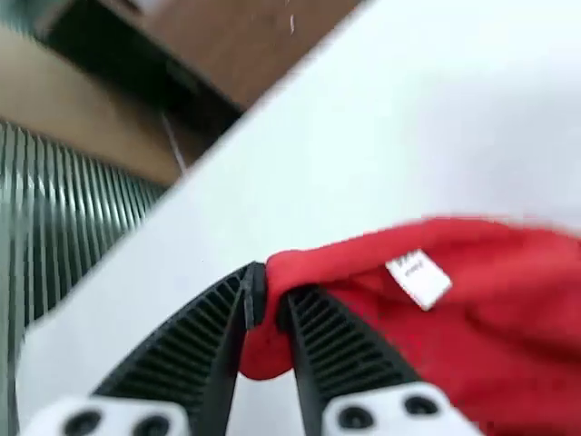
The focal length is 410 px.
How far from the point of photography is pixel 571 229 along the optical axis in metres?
0.253

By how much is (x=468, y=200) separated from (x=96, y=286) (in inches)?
17.98

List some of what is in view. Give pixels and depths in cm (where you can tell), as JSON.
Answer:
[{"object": "table", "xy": [381, 137], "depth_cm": 36.4}, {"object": "white label", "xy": [418, 279], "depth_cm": 13.2}, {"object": "ribbed panel", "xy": [63, 209]}, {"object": "red shirt", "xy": [473, 318]}]

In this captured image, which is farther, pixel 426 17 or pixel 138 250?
pixel 138 250

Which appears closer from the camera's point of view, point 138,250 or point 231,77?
point 138,250

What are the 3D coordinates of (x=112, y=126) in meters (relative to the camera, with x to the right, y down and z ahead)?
(-0.688, -0.356, 1.589)

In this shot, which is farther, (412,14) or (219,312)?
(412,14)

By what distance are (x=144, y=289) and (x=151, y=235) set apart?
6.8 centimetres

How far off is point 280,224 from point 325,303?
11.09 inches

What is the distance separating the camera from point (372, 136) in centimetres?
37.0

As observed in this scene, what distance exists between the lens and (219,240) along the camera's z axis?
1.418 feet

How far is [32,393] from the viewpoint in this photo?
53.0 cm

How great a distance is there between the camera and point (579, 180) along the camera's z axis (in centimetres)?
26.2

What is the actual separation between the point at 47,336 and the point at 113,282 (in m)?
0.140

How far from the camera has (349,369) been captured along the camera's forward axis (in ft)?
0.288

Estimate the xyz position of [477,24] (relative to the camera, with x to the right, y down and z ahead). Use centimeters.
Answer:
(16.1, -16.8, 35.5)

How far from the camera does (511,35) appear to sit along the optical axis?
1.090 ft

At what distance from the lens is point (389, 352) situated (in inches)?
3.53
